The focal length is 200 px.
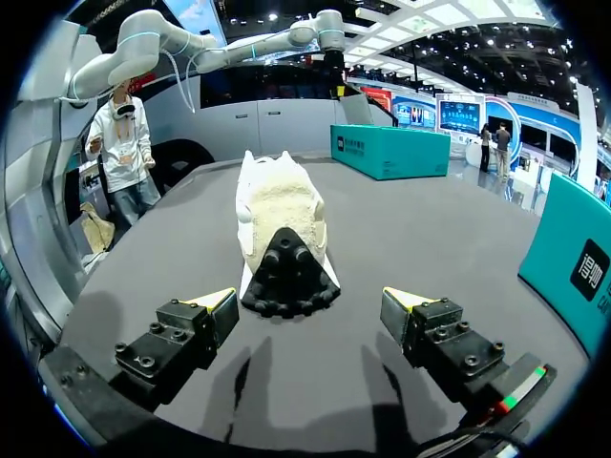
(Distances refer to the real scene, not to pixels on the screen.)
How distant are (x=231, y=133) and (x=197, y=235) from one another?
239.8 centimetres

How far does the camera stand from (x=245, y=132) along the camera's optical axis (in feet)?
7.544

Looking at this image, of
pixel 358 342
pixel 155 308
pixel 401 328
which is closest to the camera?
pixel 401 328

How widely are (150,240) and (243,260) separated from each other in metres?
0.207

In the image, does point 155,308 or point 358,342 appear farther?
point 155,308

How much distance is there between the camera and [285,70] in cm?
216.6

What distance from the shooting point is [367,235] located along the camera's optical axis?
0.893ft

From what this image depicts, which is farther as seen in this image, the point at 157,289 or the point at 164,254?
the point at 164,254

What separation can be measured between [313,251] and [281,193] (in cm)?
4.8

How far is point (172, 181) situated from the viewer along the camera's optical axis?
2.220 metres

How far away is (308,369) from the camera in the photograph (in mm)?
114

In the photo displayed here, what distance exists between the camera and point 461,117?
14.320 feet

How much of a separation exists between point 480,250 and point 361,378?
0.244m

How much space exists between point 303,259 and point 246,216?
5.4 cm

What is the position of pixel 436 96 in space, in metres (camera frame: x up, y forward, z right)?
(4.046, 4.756, 4.165)

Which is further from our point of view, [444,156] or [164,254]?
[444,156]

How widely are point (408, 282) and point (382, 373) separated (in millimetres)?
104

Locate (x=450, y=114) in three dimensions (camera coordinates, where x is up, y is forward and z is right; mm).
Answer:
(3446, 4732, 4556)

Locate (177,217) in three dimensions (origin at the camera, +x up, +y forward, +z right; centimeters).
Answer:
(0.6, 36.1, -27.9)

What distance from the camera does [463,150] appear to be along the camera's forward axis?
4670mm

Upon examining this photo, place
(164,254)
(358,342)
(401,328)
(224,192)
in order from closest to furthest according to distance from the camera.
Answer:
(401,328) → (358,342) → (164,254) → (224,192)

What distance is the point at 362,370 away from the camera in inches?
4.32

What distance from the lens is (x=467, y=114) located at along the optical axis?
4137 millimetres
